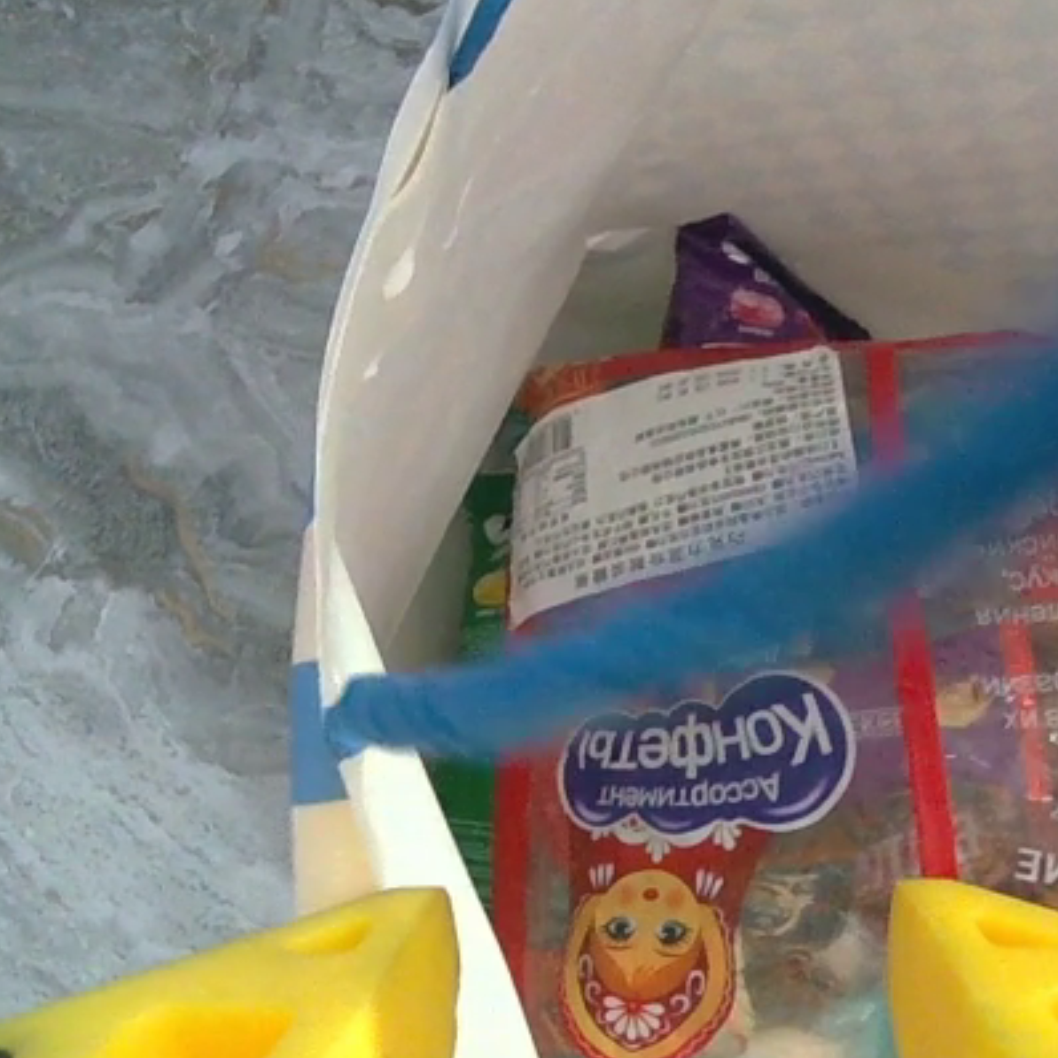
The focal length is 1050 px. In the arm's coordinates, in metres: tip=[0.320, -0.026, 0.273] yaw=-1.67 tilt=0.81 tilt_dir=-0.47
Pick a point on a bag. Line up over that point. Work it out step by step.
Bag: pixel (966, 112)
Spot straight below the gripper: (368, 884)
Offset right in the picture ≈ 0.115 m
Offset up in the picture ≈ 0.188 m
Picture right, in the arm's axes = (cos(yaw), sin(yaw)) = (cos(-1.67), sin(-1.67)) = (-0.099, -0.995)
Picture up, in the arm's axes = (-sin(yaw), cos(yaw)) = (0.995, -0.099)
Move = offset right × picture right + offset up × picture up = 0.115 × (-0.099, -0.995) + 0.188 × (0.995, -0.099) = (0.176, -0.133) m
New position = tip + move = (0.320, -0.026) + (0.176, -0.133) = (0.496, -0.159) m
Distance to move = √(0.176² + (-0.133)²) = 0.221 m
Lined up already (within 0.02 m)? 0.221 ≥ 0.02, so no
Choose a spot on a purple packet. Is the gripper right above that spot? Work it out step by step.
Purple packet: pixel (735, 291)
Spot straight below the gripper: (368, 884)
Offset right in the picture ≈ 0.090 m
Offset up in the picture ≈ 0.180 m
Picture right, in the arm's axes = (cos(yaw), sin(yaw)) = (cos(-1.67), sin(-1.67)) = (-0.099, -0.995)
Picture up, in the arm's axes = (-sin(yaw), cos(yaw)) = (0.995, -0.099)
Move = offset right × picture right + offset up × picture up = 0.090 × (-0.099, -0.995) + 0.180 × (0.995, -0.099) = (0.170, -0.107) m
New position = tip + move = (0.320, -0.026) + (0.170, -0.107) = (0.490, -0.133) m
Distance to move = √(0.170² + (-0.107)²) = 0.201 m
Lined up (within 0.02 m)? 0.201 ≥ 0.02, so no
